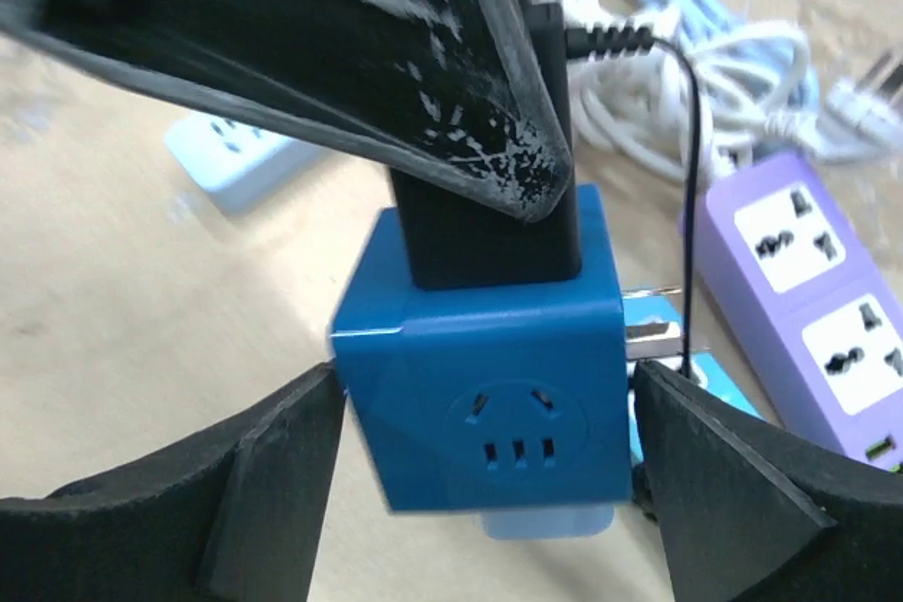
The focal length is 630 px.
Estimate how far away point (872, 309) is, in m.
0.232
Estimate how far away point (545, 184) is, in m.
0.101
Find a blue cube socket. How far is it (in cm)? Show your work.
Pixel: (479, 368)
Edges: (346, 388), (625, 355)
Size in the image = sqrt((625 - 346)^2 + (388 - 355)^2) = 281 px
True size ≈ 5.6 cm
Depth = focal length * true size / size in the image = 630 * 5.6 / 281 = 12.6 cm
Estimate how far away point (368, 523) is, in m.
0.248
